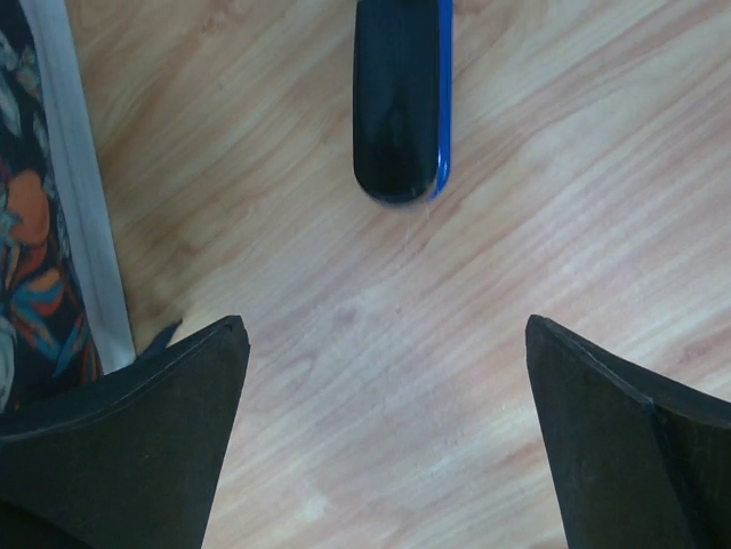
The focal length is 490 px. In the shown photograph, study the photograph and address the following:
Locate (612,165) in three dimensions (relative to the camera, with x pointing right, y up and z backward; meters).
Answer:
(0.104, 0.046, -0.201)

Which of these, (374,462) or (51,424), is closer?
(51,424)

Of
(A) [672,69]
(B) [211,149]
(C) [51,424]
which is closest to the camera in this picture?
(C) [51,424]

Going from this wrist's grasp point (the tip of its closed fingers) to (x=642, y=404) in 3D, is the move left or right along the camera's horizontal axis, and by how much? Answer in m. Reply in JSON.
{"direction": "right", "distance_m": 0.046}

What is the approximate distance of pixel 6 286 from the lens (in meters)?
0.159

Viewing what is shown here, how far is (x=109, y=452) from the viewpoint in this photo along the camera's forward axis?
7.9 cm

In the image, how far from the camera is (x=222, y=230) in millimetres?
237

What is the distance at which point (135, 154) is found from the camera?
9.16 inches

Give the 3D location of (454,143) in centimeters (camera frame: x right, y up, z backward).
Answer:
(3.8, 5.6, -20.9)

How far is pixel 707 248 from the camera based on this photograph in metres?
0.203

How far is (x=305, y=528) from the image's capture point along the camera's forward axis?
28.0 cm

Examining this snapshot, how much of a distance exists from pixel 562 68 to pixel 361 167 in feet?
0.325

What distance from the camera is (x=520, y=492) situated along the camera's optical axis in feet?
0.827

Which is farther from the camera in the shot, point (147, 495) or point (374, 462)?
point (374, 462)

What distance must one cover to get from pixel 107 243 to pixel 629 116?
9.65 inches

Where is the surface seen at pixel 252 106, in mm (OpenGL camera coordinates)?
(-50, 74, -218)

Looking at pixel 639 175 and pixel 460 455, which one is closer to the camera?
pixel 639 175

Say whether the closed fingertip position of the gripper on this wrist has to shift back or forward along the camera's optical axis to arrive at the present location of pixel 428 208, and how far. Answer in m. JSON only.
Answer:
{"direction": "forward", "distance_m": 0.069}

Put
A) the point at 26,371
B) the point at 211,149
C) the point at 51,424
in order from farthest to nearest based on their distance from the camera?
1. the point at 211,149
2. the point at 26,371
3. the point at 51,424

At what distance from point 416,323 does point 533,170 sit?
87mm

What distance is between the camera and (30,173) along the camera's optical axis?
0.594ft

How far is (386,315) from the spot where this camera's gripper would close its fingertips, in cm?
8.7

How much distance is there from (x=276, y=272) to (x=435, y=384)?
3.75 inches

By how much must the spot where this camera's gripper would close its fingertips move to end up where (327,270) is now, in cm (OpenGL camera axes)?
(-1.8, 1.9, -8.5)

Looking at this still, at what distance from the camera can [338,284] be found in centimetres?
23.5

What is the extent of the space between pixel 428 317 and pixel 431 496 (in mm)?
103

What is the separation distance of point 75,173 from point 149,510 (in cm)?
19.4
